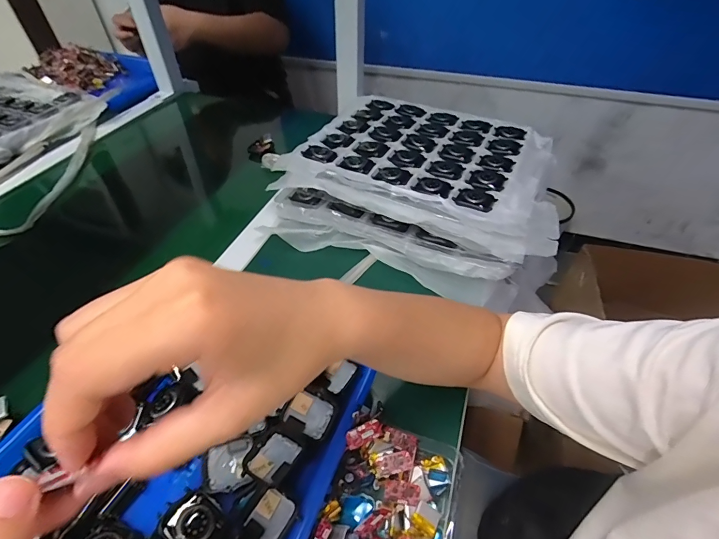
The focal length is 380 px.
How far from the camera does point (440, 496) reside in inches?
11.94

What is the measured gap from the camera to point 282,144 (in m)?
1.233

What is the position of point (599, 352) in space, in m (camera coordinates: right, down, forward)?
(0.156, 0.054, 0.248)

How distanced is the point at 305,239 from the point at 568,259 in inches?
41.83

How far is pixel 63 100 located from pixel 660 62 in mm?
1080

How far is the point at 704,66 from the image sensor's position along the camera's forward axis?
62.3cm

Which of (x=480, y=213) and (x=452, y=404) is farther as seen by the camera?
(x=480, y=213)

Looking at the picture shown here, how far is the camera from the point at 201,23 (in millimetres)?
885

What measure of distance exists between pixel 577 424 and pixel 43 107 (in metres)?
0.941

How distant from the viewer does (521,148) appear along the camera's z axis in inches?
19.82

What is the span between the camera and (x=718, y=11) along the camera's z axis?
18.89 inches

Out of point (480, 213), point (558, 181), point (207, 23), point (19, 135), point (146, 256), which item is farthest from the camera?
point (146, 256)

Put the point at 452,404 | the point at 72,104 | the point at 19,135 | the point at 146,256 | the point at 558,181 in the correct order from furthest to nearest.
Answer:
1. the point at 146,256
2. the point at 558,181
3. the point at 72,104
4. the point at 19,135
5. the point at 452,404

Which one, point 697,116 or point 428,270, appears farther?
point 697,116

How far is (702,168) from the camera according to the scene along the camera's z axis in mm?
892

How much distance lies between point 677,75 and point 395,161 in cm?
58.7

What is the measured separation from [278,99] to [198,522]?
108.2 cm

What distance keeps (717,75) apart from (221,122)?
1191 millimetres

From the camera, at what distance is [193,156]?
3.105 ft

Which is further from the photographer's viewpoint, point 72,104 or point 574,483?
point 72,104

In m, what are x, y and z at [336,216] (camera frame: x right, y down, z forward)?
(-0.030, -0.069, 0.497)

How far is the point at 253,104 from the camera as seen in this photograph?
1154 mm

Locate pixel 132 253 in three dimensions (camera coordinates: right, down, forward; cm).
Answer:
(-117.3, -8.3, 198.2)
